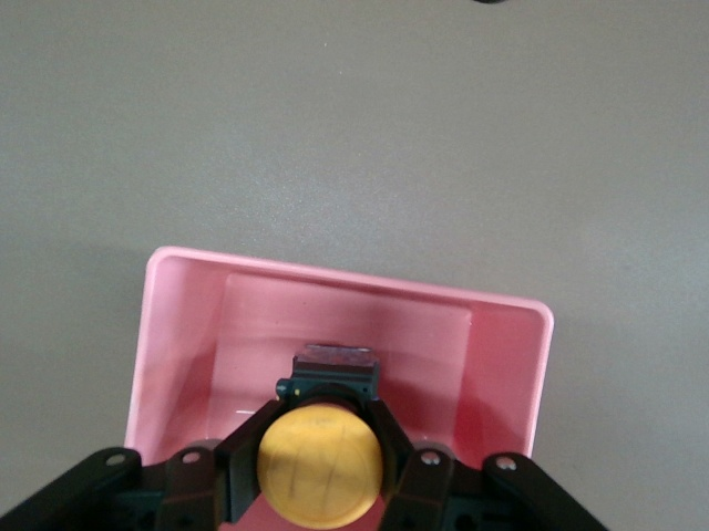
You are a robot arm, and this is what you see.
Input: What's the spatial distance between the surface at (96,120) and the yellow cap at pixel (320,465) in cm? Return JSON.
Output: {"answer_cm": 20.4}
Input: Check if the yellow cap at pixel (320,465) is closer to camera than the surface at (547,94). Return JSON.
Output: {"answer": true}
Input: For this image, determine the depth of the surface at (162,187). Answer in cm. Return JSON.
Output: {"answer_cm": 22.0}
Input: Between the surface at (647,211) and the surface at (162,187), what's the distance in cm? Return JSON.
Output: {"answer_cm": 25.5}
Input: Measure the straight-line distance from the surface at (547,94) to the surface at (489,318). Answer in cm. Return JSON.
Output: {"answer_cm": 12.3}
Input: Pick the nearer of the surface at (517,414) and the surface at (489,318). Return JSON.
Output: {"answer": "surface at (517,414)"}
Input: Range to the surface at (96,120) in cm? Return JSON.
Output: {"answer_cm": 21.8}
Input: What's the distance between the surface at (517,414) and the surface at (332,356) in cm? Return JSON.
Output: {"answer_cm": 7.9}
